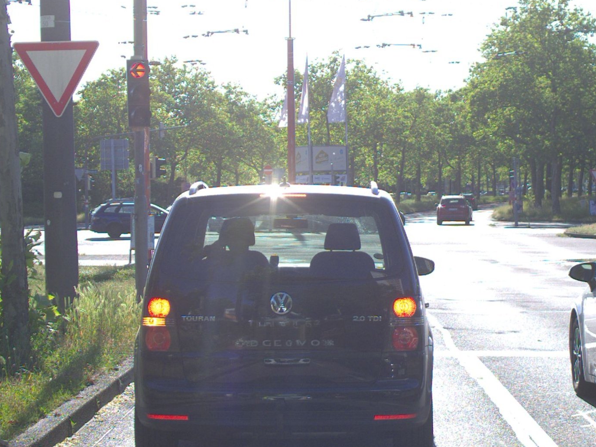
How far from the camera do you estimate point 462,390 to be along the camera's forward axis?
39.3ft

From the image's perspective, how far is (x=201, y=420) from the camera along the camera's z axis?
316 inches

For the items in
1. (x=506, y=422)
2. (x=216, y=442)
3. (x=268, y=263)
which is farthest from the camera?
(x=506, y=422)

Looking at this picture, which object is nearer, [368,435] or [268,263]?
[368,435]

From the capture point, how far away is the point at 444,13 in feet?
127

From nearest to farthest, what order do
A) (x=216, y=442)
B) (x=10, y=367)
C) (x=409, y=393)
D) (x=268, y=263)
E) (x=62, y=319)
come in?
(x=409, y=393) < (x=216, y=442) < (x=268, y=263) < (x=10, y=367) < (x=62, y=319)

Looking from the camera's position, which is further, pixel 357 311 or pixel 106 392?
pixel 106 392

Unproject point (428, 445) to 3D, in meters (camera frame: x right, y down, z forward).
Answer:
(0.72, 1.23, 8.24)

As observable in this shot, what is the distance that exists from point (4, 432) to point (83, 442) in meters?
0.61

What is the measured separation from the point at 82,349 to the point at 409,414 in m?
5.62

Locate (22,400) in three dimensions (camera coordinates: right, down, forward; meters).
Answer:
(-1.83, 1.17, 9.91)

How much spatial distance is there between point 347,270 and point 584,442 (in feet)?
7.86

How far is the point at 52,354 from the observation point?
478 inches

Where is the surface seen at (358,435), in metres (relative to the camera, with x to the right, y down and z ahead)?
(0.32, 1.12, 7.92)

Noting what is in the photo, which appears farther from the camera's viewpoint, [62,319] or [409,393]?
[62,319]

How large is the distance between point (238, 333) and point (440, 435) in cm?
254

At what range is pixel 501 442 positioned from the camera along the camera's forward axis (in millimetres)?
9464

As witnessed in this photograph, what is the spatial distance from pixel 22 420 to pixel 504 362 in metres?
6.07

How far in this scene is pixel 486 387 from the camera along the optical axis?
488 inches

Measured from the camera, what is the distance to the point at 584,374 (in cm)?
1185

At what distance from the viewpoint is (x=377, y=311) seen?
26.3 ft

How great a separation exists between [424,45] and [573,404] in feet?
84.0

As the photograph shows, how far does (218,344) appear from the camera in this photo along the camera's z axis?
8.02 meters
